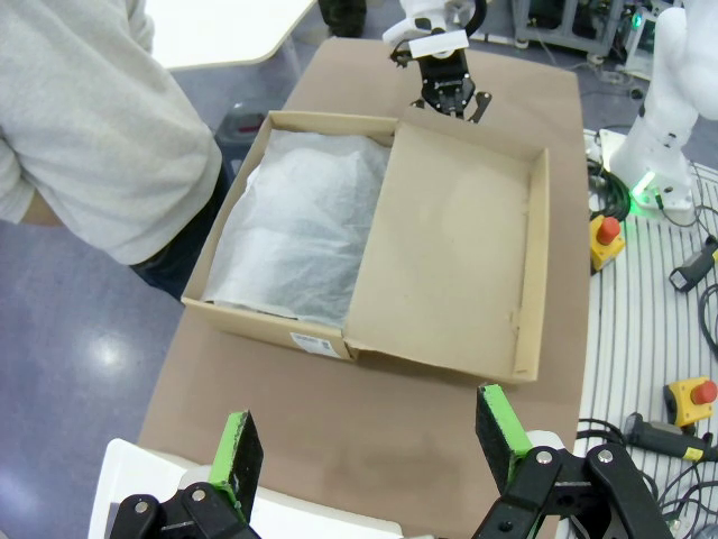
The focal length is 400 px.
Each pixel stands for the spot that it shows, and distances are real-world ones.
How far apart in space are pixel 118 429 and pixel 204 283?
1.403 metres

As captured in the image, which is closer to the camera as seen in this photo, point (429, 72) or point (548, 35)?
point (429, 72)

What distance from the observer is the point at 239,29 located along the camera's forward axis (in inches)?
34.92

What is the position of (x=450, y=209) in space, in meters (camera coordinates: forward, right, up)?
(0.537, 0.113, 0.111)

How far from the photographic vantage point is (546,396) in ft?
1.668

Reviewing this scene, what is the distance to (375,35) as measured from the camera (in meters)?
2.264

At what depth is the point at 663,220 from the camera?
0.682m

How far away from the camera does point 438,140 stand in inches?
22.05

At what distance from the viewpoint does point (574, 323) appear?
0.542m

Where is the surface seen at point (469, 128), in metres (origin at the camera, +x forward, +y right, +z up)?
(0.545, 0.149, 0.236)

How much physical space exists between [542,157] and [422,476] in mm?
481

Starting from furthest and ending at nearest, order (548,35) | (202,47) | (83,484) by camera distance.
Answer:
(548,35) > (83,484) > (202,47)

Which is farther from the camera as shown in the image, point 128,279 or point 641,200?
point 128,279

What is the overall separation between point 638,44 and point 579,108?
221.2 cm

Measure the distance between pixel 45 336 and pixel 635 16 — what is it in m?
3.840

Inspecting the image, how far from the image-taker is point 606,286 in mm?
656

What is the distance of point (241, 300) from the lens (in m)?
0.493

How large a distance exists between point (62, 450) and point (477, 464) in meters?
1.923

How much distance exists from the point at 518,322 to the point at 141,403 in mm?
1576

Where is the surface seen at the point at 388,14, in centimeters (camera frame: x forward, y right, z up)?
(237.0, 15.0, 192.4)

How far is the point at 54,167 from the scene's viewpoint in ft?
1.516

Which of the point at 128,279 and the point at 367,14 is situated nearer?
the point at 128,279

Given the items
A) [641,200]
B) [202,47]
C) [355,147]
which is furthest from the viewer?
[202,47]
